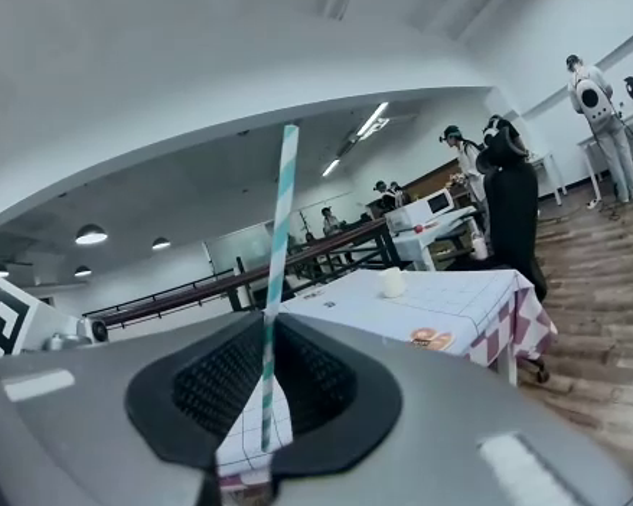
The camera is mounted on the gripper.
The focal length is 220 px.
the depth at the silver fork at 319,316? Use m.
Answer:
No silver fork visible
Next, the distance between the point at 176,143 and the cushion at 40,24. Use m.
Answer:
Cushion not found
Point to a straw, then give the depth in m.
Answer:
277,263, 0.11 meters
